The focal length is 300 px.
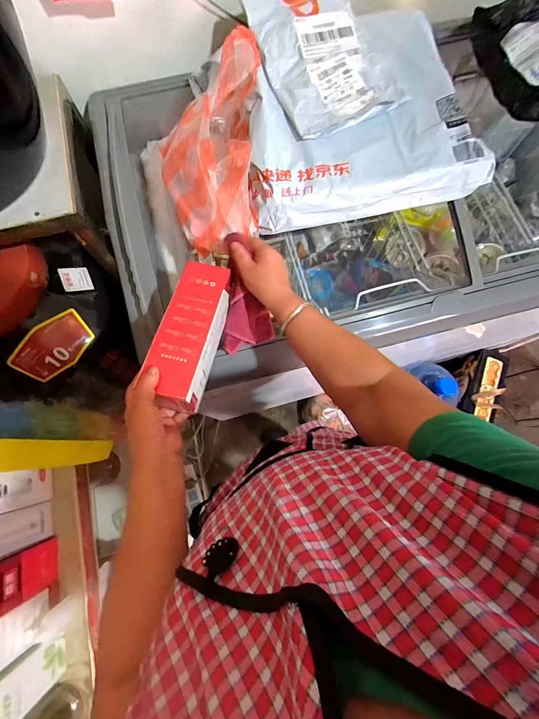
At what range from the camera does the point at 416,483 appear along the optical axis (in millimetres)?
195

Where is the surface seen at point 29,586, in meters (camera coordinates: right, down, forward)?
(-0.401, 0.378, 0.496)

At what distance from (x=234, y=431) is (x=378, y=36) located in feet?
3.75

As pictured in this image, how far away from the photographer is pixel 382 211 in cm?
50.7

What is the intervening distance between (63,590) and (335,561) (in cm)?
63.3

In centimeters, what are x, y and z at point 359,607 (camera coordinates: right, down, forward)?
(5.1, 13.9, 16.6)

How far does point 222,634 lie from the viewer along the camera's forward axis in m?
0.19

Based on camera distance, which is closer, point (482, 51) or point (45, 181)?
point (45, 181)

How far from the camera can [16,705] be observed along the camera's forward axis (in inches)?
16.79

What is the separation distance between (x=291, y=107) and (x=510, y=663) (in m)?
0.64

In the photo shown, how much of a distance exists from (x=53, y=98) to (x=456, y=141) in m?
0.66

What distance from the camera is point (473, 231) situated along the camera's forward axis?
0.83 meters

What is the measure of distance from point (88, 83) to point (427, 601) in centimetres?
88.9

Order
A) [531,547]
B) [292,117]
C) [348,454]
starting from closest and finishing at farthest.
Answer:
[531,547] < [348,454] < [292,117]

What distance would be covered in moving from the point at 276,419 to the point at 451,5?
47.99 inches

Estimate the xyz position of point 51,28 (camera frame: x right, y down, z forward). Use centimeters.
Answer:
(-36.4, -55.1, 49.5)

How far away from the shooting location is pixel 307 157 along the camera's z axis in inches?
18.52

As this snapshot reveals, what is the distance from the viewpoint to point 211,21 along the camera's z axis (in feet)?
1.79

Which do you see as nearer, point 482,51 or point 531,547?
point 531,547

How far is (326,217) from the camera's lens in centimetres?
50.1

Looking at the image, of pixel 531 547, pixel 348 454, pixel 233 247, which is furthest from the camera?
pixel 233 247

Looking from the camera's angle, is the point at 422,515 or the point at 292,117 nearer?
the point at 422,515

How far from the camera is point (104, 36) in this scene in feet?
1.74
